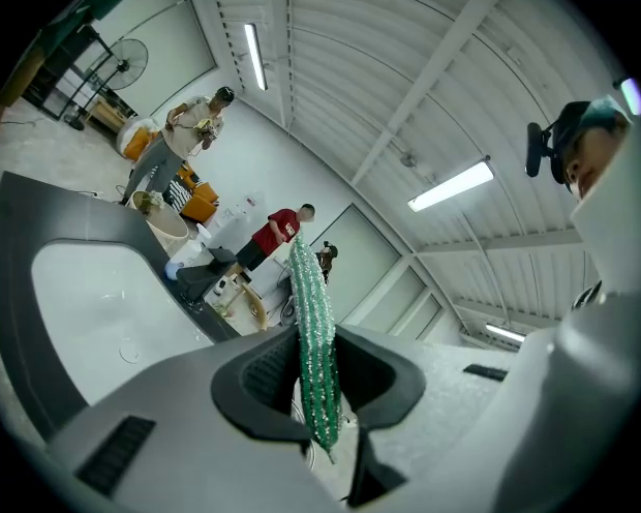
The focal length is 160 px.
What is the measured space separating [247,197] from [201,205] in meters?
0.864

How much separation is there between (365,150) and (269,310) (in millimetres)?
2863

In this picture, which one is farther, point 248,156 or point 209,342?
point 248,156

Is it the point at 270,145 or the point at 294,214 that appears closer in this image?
the point at 294,214

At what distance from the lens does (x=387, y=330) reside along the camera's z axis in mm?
3155

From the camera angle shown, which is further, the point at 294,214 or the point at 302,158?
the point at 302,158

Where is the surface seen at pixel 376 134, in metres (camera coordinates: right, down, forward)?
(0.778, -1.634, 1.714)

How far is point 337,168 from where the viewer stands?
8.994 feet

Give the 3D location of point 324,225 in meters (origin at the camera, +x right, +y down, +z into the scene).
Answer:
(0.071, -0.593, 2.977)

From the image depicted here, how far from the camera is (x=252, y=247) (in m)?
2.099

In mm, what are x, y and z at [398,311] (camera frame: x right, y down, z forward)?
(1731, 1234, 3182)

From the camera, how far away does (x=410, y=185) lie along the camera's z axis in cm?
202.5

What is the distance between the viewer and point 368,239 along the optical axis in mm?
3142

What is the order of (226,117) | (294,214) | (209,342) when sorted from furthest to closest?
(226,117) > (294,214) > (209,342)

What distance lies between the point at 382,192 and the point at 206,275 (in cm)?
299.5

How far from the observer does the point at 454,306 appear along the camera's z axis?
3.025 m

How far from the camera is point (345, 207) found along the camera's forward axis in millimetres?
3023

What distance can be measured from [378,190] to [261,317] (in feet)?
9.243

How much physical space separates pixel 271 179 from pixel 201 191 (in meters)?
1.395

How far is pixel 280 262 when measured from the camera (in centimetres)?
230.2

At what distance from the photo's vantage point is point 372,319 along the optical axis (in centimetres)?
310.4

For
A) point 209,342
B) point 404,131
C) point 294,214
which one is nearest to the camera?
point 209,342

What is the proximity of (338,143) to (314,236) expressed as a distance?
5.789 ft
